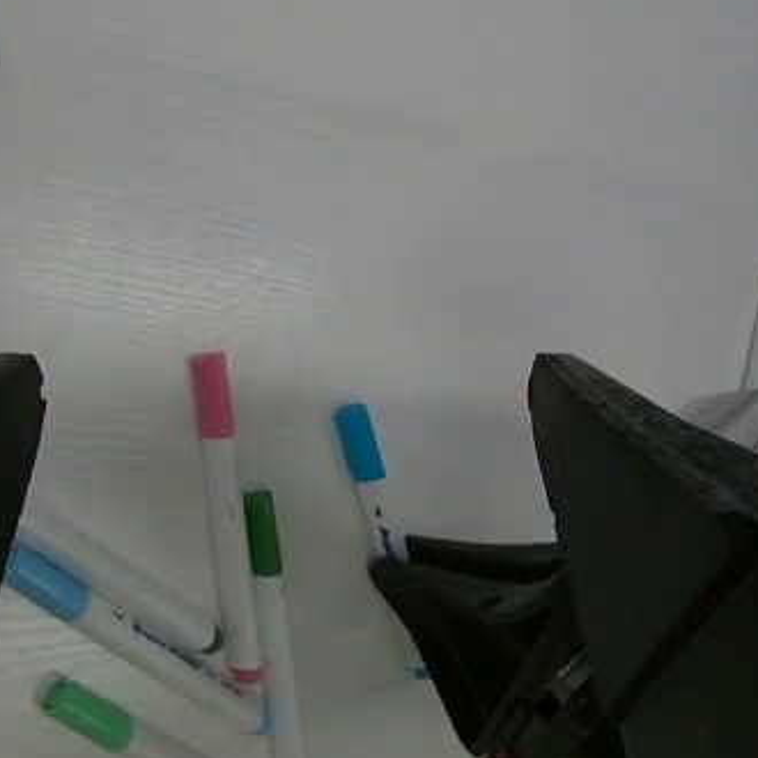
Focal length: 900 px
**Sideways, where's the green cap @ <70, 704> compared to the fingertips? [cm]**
Left by 7.5 cm.

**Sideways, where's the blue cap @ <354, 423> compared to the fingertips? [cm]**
Right by 2.0 cm.

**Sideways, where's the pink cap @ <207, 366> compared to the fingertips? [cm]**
Left by 3.4 cm.

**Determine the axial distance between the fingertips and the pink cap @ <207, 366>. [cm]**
9.5 cm.

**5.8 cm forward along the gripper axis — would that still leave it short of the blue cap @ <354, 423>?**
Yep.

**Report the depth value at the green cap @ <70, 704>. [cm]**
29.0 cm.

